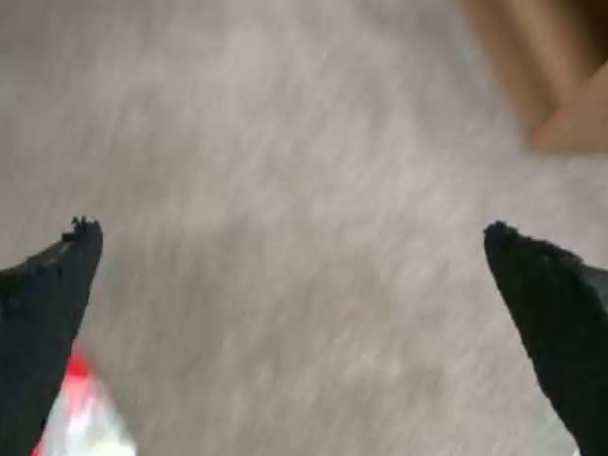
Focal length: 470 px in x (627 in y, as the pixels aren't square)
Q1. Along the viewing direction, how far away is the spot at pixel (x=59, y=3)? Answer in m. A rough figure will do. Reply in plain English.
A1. I'd estimate 0.37 meters.

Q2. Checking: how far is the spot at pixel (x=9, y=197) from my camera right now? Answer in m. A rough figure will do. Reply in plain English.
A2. Around 0.29 meters.

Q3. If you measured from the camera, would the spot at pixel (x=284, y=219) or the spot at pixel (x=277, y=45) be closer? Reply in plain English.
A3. Going with the spot at pixel (x=284, y=219).

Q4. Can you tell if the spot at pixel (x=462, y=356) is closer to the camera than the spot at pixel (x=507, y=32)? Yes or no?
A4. Yes.

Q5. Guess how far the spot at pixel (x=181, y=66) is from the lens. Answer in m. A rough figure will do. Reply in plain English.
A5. 0.40 meters or so.

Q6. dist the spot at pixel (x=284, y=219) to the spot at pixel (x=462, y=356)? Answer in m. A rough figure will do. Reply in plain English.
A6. Just about 0.18 meters.

